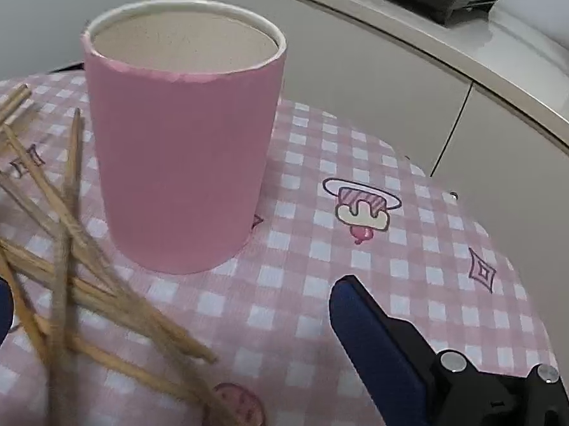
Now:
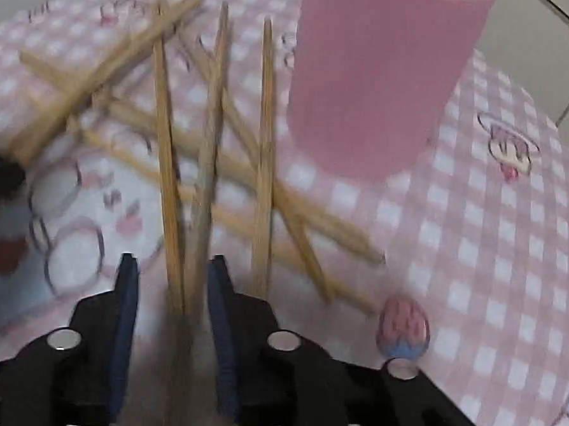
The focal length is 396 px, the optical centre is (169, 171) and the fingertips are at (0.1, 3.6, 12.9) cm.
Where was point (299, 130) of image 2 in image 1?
[113, 232]
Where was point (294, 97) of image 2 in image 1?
[104, 198]
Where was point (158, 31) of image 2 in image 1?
out of view
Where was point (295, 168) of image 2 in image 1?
[111, 269]
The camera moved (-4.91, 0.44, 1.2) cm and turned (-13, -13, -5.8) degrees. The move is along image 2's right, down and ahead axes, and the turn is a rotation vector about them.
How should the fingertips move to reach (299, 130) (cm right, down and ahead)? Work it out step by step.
Same point in image 1: (113, 232)
Lens distortion: small
With the camera's turn undone = (113, 232) rotated by (13, 13, 5.8) degrees = (202, 140)
Disparity in x = 202 - 299 = -97 px
Pixels from centre = 202 - 169 = 33 px
Depth = (focal length * move right - pixels from centre * move ahead) / disparity = (396 * (-4.91) - 33 * 1.2) / (-97) = (-1944.36 - 39.6) / (-97) = -1983.96 / (-97) = 20.5 cm
Right of the camera: about 7.0 cm
Down from the camera: about -2.2 cm
Offset = (right, down, depth) - fingertips = (7.0, -2.2, 20.5) - (0.1, 3.6, 12.9) = (6.9, -5.8, 7.6) cm
Would the fingertips close on that exact spot? no
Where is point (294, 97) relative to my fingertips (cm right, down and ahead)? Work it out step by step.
Same point in image 1: (104, 198)
Lens distortion: small
With the camera's turn undone = (104, 198) rotated by (13, 13, 5.8) degrees = (197, 105)
Disparity in x = 197 - 294 = -97 px
Pixels from centre = 197 - 169 = 28 px
Depth = (focal length * move right - pixels from centre * move ahead) / disparity = (396 * (-4.91) - 28 * 1.2) / (-97) = (-1944.36 - 33.6) / (-97) = -1977.96 / (-97) = 20.4 cm
Right of the camera: about 6.7 cm
Down from the camera: about -4.0 cm
Offset = (right, down, depth) - fingertips = (6.7, -4.0, 20.4) - (0.1, 3.6, 12.9) = (6.6, -7.6, 7.5) cm
Would the fingertips close on that exact spot? no
